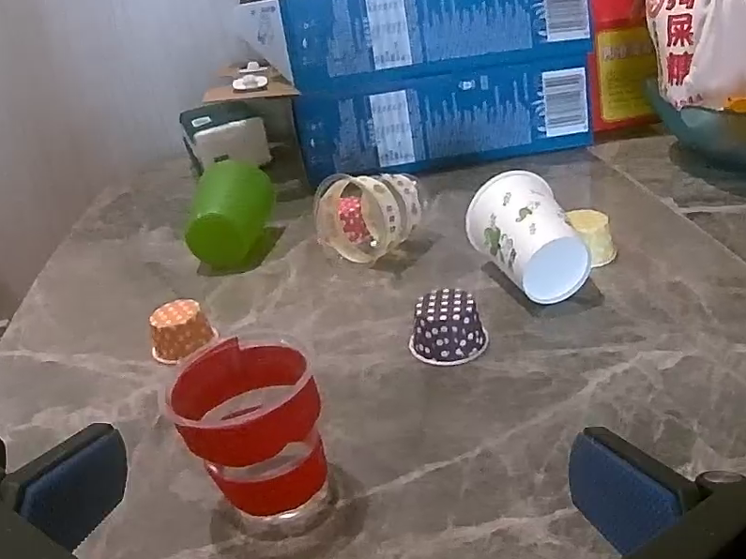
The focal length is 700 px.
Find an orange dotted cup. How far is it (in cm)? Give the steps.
Location: (177, 327)
Opposite edges: (152, 345), (204, 314)
Apparent size = √((204 − 152)² + (345 − 314)²) = 61 px
Physical size ≈ 4.2 cm
Distance = focal length × physical size ÷ apparent size = 700 × 4.2 ÷ 61 = 48.2 cm
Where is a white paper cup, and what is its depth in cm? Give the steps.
Location: (516, 221)
Opposite edges: (482, 188), (581, 286)
Apparent size = √((581 − 482)² + (286 − 188)²) = 139 px
Physical size ≈ 9.6 cm
Distance = focal length × physical size ÷ apparent size = 700 × 9.6 ÷ 139 = 48.3 cm
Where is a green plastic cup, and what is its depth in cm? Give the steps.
Location: (235, 196)
Opposite edges: (193, 201), (263, 229)
Apparent size = √((263 − 193)² + (229 − 201)²) = 75 px
Physical size ≈ 6.3 cm
Distance = focal length × physical size ÷ apparent size = 700 × 6.3 ÷ 75 = 58.8 cm
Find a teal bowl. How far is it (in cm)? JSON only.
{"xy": [735, 141], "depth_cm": 52.9}
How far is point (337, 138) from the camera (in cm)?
68.4
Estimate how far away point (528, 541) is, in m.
0.281
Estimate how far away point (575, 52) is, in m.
0.661
